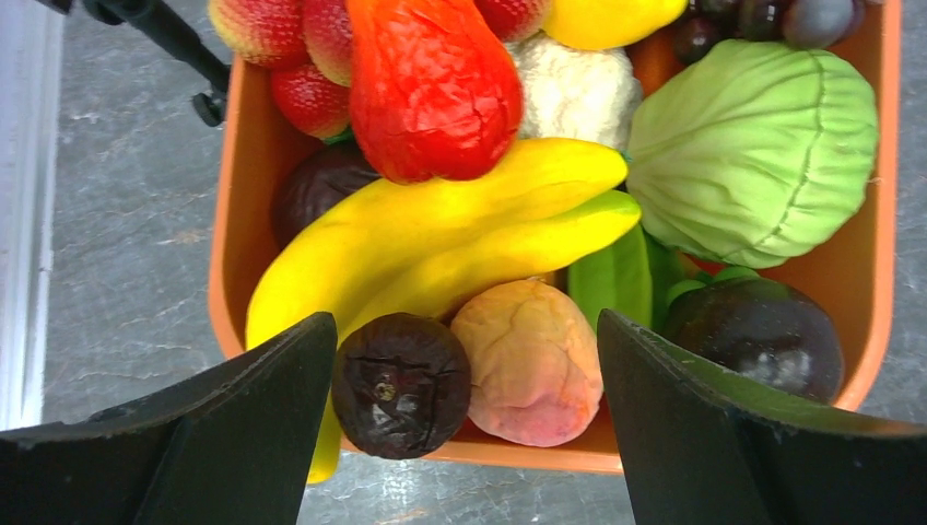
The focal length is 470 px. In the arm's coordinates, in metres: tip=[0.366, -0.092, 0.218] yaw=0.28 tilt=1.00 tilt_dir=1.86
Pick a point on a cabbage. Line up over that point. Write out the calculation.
Cabbage: at (751, 147)
Going straight down, the gripper lands at: (466, 322)
Offset right in the picture ~ 0.106 m
Offset up in the picture ~ 0.063 m
Picture right, in the arm's axes = (cos(yaw), sin(yaw)) = (cos(0.28), sin(0.28)) = (0.961, 0.276)
Picture up, in the arm's axes = (-sin(yaw), cos(yaw)) = (-0.276, 0.961)
Move = offset right * picture right + offset up * picture up = 0.106 * (0.961, 0.276) + 0.063 * (-0.276, 0.961) = (0.084, 0.090) m
New position = tip + move = (0.366, -0.092) + (0.084, 0.090) = (0.450, -0.002) m
Distance to move = sqrt(0.084**2 + 0.090**2) = 0.123 m
Lined up to begin with (within 0.02 m)? 0.123 >= 0.02, so no
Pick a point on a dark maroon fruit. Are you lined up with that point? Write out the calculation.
Dark maroon fruit: at (400, 380)
Going straight down, the gripper lands at: (466, 322)
Offset right in the picture ~ -0.021 m
Offset up in the picture ~ -0.019 m
Picture right, in the arm's axes = (cos(yaw), sin(yaw)) = (cos(0.28), sin(0.28)) = (0.961, 0.276)
Picture up, in the arm's axes = (-sin(yaw), cos(yaw)) = (-0.276, 0.961)
Move = offset right * picture right + offset up * picture up = -0.021 * (0.961, 0.276) + (-0.019) * (-0.276, 0.961) = (-0.015, -0.024) m
New position = tip + move = (0.366, -0.092) + (-0.015, -0.024) = (0.351, -0.116) m
Distance to move = sqrt((-0.015)**2 + (-0.024)**2) = 0.028 m
Lined up (within 0.02 m)? 0.028 >= 0.02, so no
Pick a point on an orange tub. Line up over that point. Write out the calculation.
Orange tub: at (841, 273)
Going straight down, the gripper lands at: (466, 322)
Offset right in the picture ~ 0.161 m
Offset up in the picture ~ 0.019 m
Picture right, in the arm's axes = (cos(yaw), sin(yaw)) = (cos(0.28), sin(0.28)) = (0.961, 0.276)
Picture up, in the arm's axes = (-sin(yaw), cos(yaw)) = (-0.276, 0.961)
Move = offset right * picture right + offset up * picture up = 0.161 * (0.961, 0.276) + 0.019 * (-0.276, 0.961) = (0.149, 0.063) m
New position = tip + move = (0.366, -0.092) + (0.149, 0.063) = (0.515, -0.029) m
Distance to move = sqrt(0.149**2 + 0.063**2) = 0.162 m
Lined up to begin with (within 0.02 m)? 0.162 >= 0.02, so no
